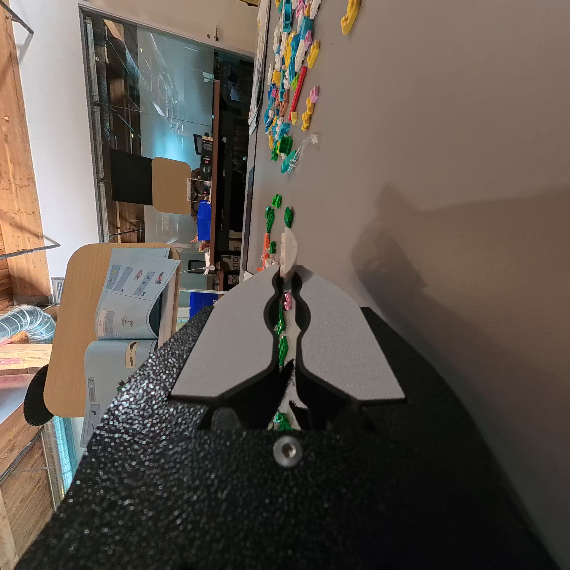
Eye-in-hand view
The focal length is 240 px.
How far away does the spot at (329, 367) sit from the point where this was shot in m?
0.07
I need to know which of the white rounded plate at (288, 251) and the open instruction booklet at (132, 308) is farther from the camera.
open instruction booklet
Looking from the camera, how much further away is the spot at (56, 169) than the grey table at (432, 154) in m?
3.01
Estimate the camera's range to the spot at (121, 148). (in m)
3.36
Find how much deeper the spot at (47, 486) is than the spot at (71, 107) in this image. (in m)
1.08
Not the pixel distance, the real one: how far is the white rounded plate at (288, 251) from the grey table at (432, 154) in m?
0.07
